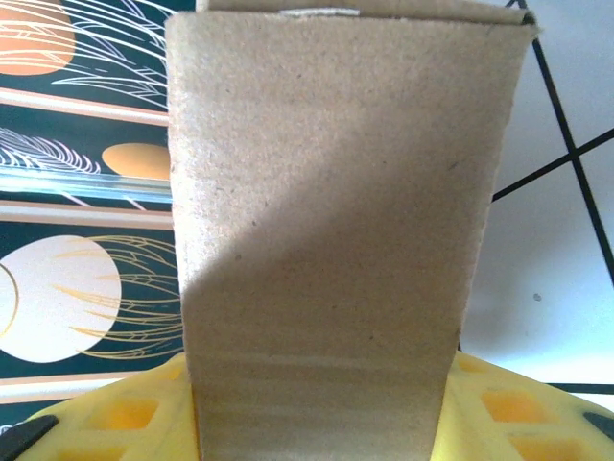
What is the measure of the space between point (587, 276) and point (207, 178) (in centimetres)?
17.3

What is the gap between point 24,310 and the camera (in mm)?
740

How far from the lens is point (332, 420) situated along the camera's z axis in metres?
0.081

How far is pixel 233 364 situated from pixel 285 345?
12mm

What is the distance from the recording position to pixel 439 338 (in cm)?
7.2

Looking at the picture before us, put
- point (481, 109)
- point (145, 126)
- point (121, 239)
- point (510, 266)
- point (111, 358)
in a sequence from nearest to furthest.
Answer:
point (481, 109)
point (510, 266)
point (145, 126)
point (111, 358)
point (121, 239)

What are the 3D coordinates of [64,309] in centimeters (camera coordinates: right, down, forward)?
(-49.2, 15.3, 76.3)

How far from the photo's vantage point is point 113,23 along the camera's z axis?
0.475 metres

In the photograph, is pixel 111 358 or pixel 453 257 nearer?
pixel 453 257

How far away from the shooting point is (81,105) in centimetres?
61.7

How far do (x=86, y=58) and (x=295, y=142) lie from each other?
603 mm

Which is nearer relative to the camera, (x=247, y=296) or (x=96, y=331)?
(x=247, y=296)

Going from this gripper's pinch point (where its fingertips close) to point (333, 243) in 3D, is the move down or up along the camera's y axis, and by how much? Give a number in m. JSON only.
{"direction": "up", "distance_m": 0.033}

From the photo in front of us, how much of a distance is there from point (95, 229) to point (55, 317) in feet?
0.649

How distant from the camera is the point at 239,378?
0.077 metres

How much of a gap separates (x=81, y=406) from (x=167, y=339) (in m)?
0.799

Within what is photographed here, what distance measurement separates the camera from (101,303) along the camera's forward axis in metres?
0.788

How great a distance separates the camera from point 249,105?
5.9 cm

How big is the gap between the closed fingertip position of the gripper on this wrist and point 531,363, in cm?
14.7

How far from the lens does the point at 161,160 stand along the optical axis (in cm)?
79.6

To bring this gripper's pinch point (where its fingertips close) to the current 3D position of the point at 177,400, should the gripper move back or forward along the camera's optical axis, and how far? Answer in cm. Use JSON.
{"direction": "back", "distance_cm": 1.8}

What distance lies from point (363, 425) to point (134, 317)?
821 mm

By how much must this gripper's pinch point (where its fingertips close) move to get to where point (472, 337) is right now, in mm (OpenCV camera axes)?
(97, 27, 131)

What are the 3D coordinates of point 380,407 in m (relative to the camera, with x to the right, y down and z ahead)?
(0.015, 0.036, 0.079)

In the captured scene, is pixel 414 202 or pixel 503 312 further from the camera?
pixel 503 312

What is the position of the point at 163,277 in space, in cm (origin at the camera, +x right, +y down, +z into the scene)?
(-31.9, 9.5, 84.2)

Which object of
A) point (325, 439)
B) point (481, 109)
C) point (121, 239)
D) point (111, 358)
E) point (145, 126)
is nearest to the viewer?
point (481, 109)
